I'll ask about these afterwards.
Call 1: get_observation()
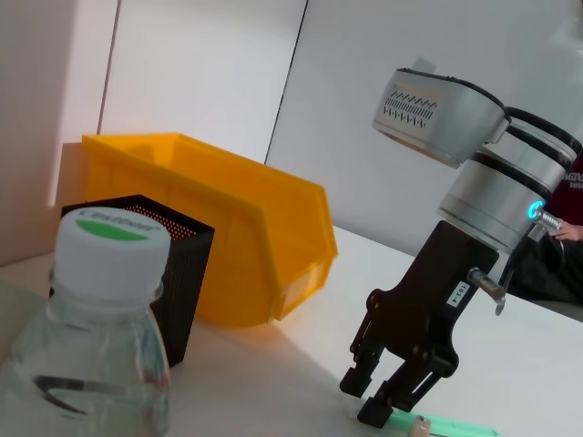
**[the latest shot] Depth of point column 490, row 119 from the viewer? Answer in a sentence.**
That's 12.2 inches.

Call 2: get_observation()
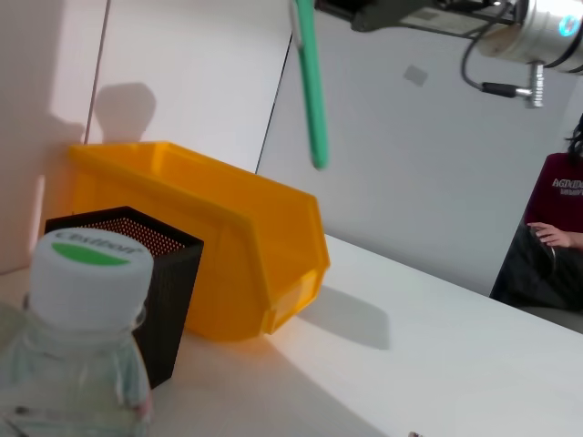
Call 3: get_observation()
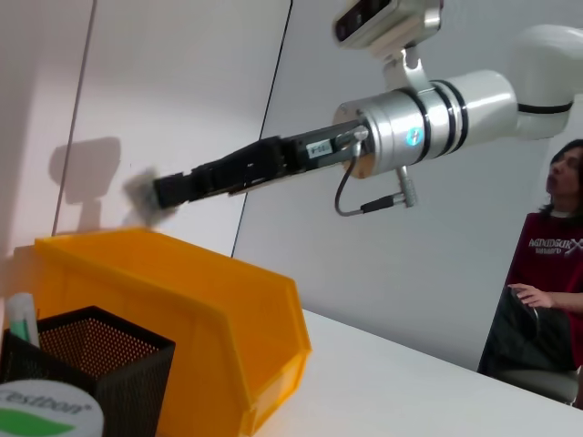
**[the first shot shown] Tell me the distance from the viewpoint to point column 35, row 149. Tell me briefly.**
Somewhere near 18.8 inches.

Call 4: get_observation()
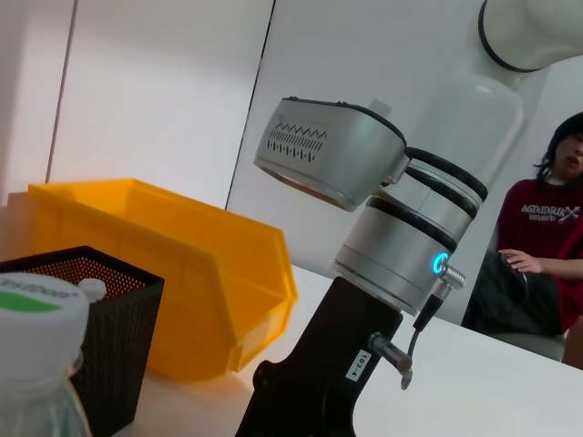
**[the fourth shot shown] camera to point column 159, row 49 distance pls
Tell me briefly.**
Roughly 24.0 inches.

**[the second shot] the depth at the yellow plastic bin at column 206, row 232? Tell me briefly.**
17.1 inches from the camera.

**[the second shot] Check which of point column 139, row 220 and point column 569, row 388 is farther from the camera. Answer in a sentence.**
I'd go with point column 569, row 388.

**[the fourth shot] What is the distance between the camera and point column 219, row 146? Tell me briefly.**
Roughly 31.9 inches.

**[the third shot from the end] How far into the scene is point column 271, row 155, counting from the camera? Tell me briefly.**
Maybe 35.0 inches.

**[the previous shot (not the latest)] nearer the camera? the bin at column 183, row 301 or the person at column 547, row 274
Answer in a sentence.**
Pretty sure it's the bin.

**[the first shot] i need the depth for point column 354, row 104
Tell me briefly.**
Roughly 32.9 inches.

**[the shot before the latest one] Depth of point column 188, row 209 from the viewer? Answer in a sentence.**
It's 28.3 inches away.

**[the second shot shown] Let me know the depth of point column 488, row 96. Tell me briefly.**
Depth: 29.7 inches.

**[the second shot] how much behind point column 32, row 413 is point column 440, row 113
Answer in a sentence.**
My estimate is 24.5 inches.

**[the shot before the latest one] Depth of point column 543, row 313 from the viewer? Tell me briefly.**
72.1 inches.

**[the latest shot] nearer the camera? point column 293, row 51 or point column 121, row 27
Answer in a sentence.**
Point column 121, row 27 is the nearer one.

